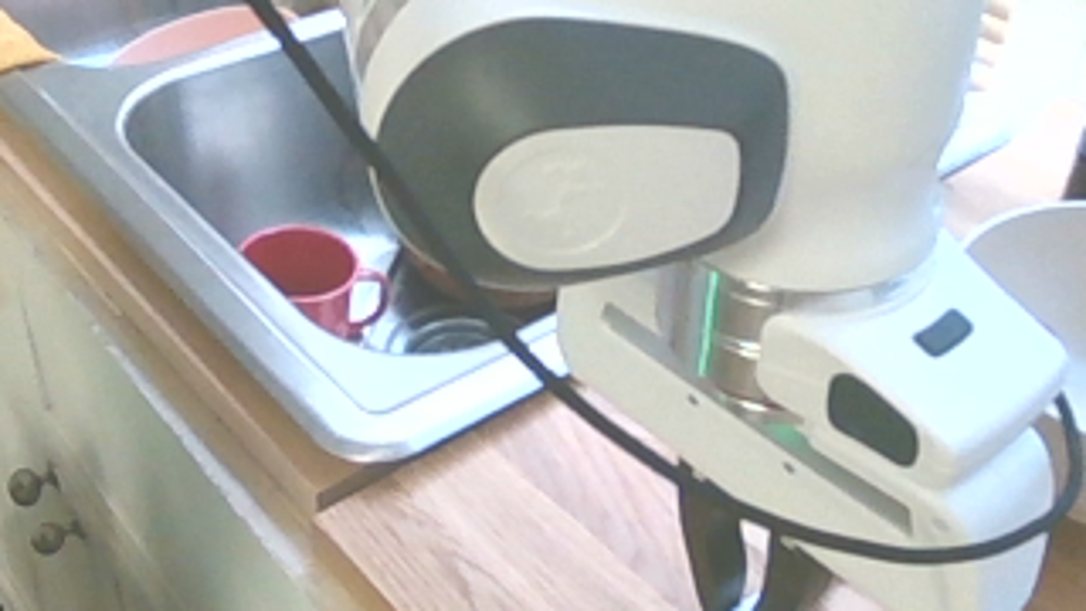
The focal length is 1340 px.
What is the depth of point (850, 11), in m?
0.341
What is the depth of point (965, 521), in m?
0.392
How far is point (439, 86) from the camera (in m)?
0.339
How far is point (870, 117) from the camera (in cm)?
35.8
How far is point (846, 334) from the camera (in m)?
0.397
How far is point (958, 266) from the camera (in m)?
0.421
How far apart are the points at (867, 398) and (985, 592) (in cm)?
7.4
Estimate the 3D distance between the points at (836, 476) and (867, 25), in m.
0.167
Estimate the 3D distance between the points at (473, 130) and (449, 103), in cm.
0.9
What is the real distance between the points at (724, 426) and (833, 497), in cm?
4.8
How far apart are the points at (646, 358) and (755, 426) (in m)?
0.053
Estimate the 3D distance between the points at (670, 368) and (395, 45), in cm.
19.1
